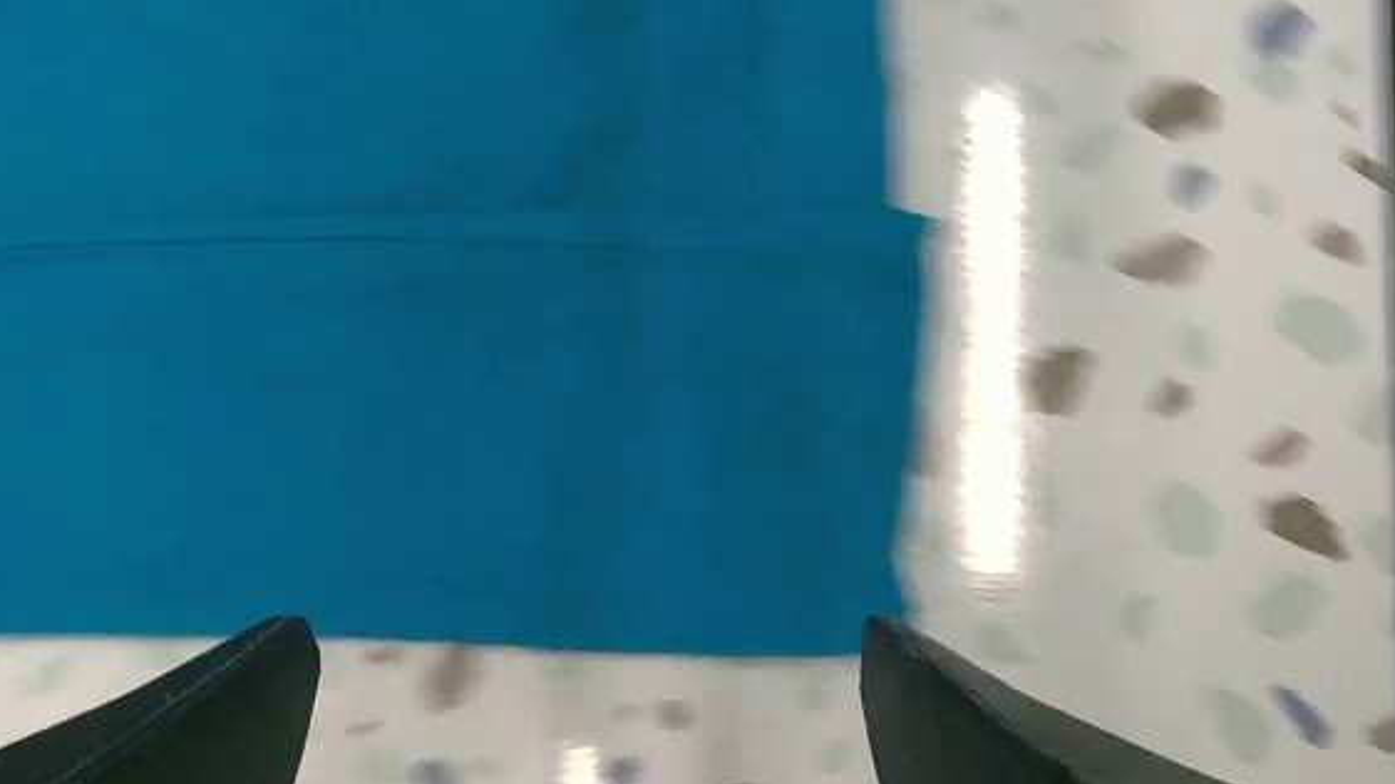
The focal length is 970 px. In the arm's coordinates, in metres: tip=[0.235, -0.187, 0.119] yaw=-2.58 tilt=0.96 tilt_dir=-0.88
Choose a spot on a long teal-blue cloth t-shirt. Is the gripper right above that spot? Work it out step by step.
Long teal-blue cloth t-shirt: pixel (376, 323)
Where the gripper would land: (673, 614)
Error right in the image ≈ -0.082 m
Error up in the image ≈ 0.080 m
Image right, in the arm's axes = (cos(yaw), sin(yaw)) = (cos(-2.58), sin(-2.58)) = (-0.846, -0.533)
Image up, in the arm's axes = (-sin(yaw), cos(yaw)) = (0.533, -0.846)
Move = error right × image right + error up × image up = -0.082 × (-0.846, -0.533) + 0.080 × (0.533, -0.846) = (0.112, -0.024) m
Target = tip + move = (0.235, -0.187) + (0.112, -0.024) = (0.347, -0.211) m
Distance to move = √(0.112² + (-0.024)²) = 0.115 m
Lined up (within 0.02 m)? 0.115 ≥ 0.02, so no
